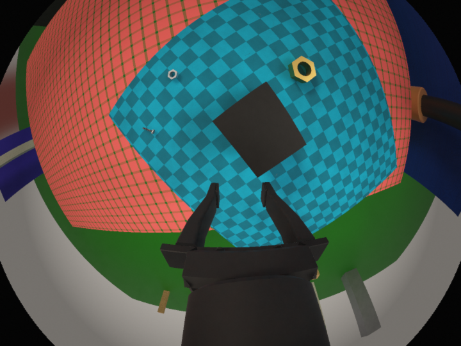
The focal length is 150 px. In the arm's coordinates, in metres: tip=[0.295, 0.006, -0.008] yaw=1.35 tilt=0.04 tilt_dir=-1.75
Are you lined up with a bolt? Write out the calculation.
Bolt: pixel (149, 130)
Where the gripper would land: (239, 166)
Gap right in the picture ≈ -0.134 m
Gap up in the picture ≈ 0.062 m
Picture right, in the arm's axes = (cos(yaw), sin(yaw)) = (cos(1.35), sin(1.35)) = (0.219, 0.976)
Picture up, in the arm's axes = (-sin(yaw), cos(yaw)) = (-0.976, 0.219)
Move = gap right × picture right + gap up × picture up = -0.134 × (0.219, 0.976) + 0.062 × (-0.976, 0.219) = (-0.090, -0.117) m
New position = tip + move = (0.295, 0.006) + (-0.090, -0.117) = (0.205, -0.111) m
Distance to move = √((-0.090)² + (-0.117)²) = 0.148 m
Lined up (within 0.02 m)? 0.148 ≥ 0.02, so no
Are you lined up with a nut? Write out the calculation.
Nut: pixel (170, 74)
Where the gripper would land: (239, 166)
Gap right in the picture ≈ -0.093 m
Gap up in the picture ≈ 0.140 m
Picture right, in the arm's axes = (cos(yaw), sin(yaw)) = (cos(1.35), sin(1.35)) = (0.219, 0.976)
Picture up, in the arm's axes = (-sin(yaw), cos(yaw)) = (-0.976, 0.219)
Move = gap right × picture right + gap up × picture up = -0.093 × (0.219, 0.976) + 0.140 × (-0.976, 0.219) = (-0.157, -0.060) m
New position = tip + move = (0.295, 0.006) + (-0.157, -0.060) = (0.138, -0.054) m
Distance to move = √((-0.157)² + (-0.060)²) = 0.168 m
Lined up (within 0.02 m)? 0.168 ≥ 0.02, so no
